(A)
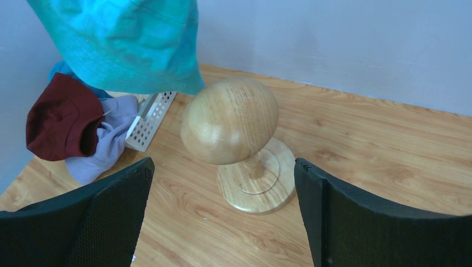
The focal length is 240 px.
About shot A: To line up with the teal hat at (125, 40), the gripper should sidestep left.
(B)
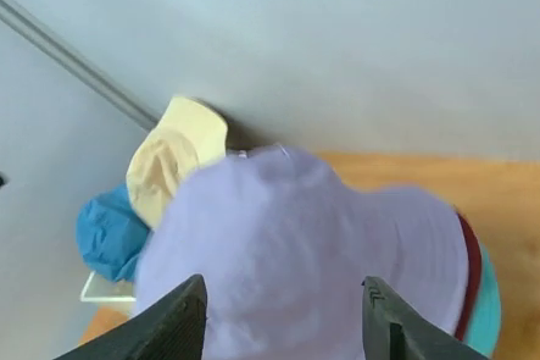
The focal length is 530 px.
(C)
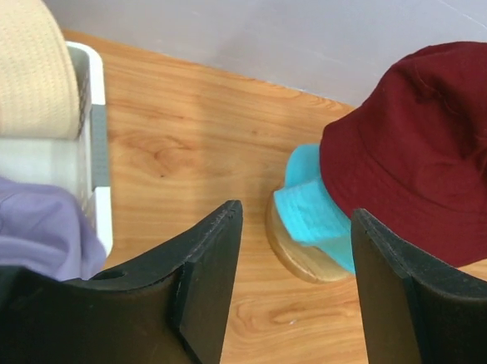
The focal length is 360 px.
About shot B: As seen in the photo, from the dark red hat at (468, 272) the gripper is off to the left.
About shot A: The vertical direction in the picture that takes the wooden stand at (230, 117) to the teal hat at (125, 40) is up.
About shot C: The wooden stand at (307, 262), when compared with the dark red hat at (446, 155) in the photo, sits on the left.
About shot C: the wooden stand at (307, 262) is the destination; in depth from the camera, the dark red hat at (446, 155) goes farther
